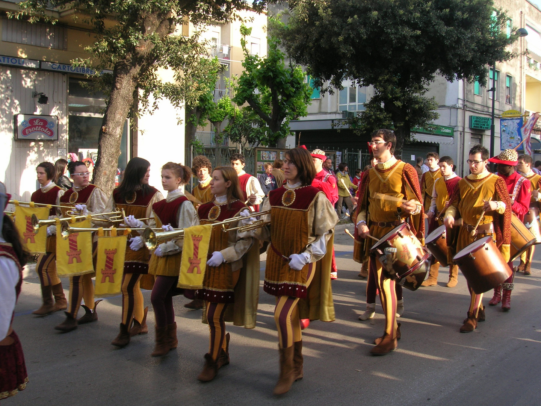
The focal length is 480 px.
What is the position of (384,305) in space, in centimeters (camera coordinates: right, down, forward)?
(111, 99, 467)

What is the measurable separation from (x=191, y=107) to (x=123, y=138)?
2.80m

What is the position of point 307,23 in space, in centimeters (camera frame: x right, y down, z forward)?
(125, -609, 1636)

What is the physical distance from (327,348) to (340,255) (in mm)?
5366

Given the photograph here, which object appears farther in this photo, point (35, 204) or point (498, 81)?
point (498, 81)

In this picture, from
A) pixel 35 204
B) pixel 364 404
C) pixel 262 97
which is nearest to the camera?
pixel 364 404

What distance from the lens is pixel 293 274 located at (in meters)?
3.78

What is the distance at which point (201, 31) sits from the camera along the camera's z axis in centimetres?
1142

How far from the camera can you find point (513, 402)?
12.3 feet

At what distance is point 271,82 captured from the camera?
16703 mm

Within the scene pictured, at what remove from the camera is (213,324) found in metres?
3.98

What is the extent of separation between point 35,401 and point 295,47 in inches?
594

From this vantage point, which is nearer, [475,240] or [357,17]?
[475,240]

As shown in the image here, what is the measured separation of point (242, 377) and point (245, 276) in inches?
35.3

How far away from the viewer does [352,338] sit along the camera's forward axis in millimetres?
5219

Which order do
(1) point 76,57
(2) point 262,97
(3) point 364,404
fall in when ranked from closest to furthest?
(3) point 364,404
(1) point 76,57
(2) point 262,97

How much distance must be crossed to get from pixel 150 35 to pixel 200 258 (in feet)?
23.5

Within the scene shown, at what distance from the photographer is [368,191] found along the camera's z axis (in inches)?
202

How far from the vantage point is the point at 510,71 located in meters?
31.8

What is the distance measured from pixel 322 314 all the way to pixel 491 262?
6.23ft

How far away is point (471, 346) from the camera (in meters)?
4.96

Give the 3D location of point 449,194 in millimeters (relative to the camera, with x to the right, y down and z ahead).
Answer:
(2748, -130, 7387)
